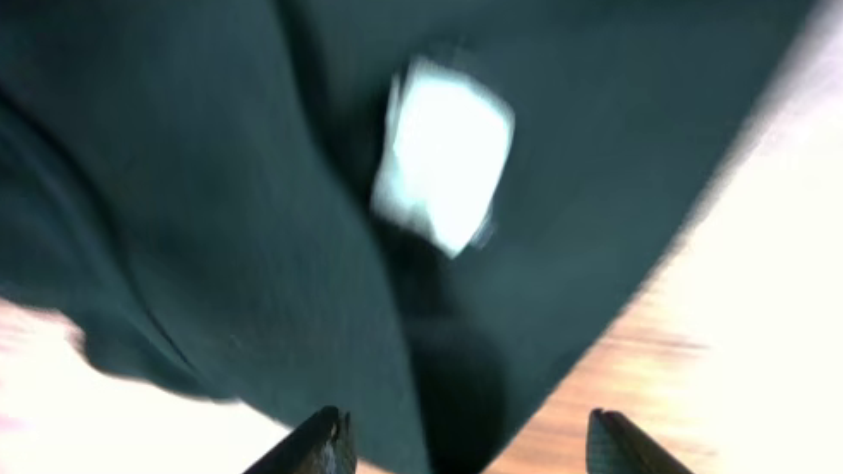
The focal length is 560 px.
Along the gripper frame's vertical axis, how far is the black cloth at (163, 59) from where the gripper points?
up by 5.1 centimeters

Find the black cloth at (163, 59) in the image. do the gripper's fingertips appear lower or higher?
lower

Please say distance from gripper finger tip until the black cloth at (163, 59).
12.7 centimeters

